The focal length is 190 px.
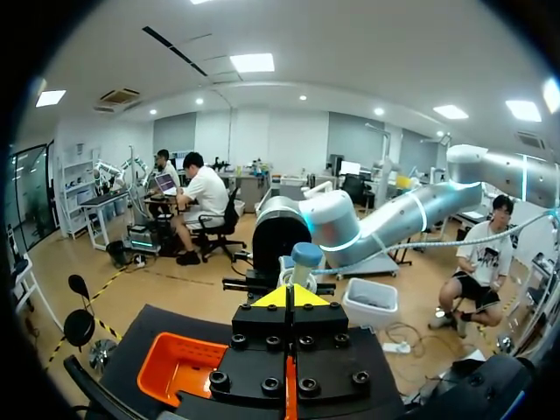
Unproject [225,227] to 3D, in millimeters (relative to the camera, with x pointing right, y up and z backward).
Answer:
(-681, -90, -1922)

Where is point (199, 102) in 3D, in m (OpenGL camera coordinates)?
(-2.127, 2.758, -3.407)

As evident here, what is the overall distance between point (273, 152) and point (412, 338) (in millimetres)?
4759

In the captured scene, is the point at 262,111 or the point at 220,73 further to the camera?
the point at 262,111

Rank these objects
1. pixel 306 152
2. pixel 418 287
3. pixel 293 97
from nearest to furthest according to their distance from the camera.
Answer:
pixel 418 287
pixel 293 97
pixel 306 152

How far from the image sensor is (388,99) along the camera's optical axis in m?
2.782

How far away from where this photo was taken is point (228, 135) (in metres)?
4.495

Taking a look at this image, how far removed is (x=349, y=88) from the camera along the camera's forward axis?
9.013ft

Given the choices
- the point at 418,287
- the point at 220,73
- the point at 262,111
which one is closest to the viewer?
the point at 418,287

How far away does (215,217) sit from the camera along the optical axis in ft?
6.043

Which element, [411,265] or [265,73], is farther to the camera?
[265,73]

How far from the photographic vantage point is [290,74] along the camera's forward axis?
245.0cm

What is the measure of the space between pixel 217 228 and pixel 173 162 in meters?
3.977

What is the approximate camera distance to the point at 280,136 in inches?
178.66

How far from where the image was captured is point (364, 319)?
115.7cm

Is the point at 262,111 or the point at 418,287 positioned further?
the point at 262,111

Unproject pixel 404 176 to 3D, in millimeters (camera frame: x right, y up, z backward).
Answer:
(3673, 1345, -4956)

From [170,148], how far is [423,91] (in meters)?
6.389

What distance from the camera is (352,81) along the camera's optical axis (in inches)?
95.84

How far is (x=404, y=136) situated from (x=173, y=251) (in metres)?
6.409

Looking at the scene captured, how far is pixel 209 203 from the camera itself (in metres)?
1.806

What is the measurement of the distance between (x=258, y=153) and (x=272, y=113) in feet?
3.913

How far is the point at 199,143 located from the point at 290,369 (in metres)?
5.488
